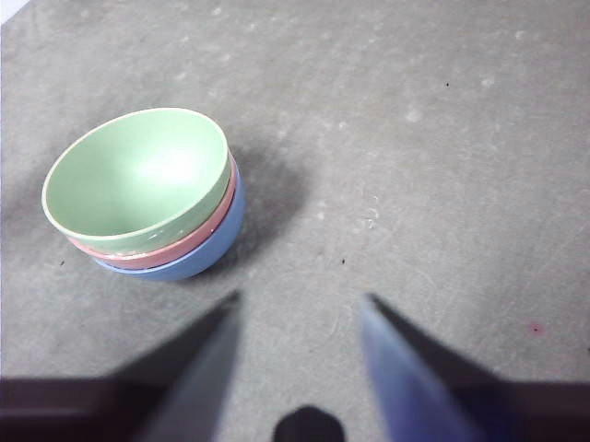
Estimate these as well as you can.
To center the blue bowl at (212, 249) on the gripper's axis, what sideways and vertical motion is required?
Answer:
Left by 7.4 cm / down by 7.5 cm
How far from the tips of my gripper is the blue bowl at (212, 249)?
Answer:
22.2 cm
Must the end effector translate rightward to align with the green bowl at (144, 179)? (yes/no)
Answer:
No
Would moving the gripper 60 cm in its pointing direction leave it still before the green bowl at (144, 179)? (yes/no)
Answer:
No
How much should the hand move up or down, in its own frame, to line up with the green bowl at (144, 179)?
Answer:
Down by 4.0 cm
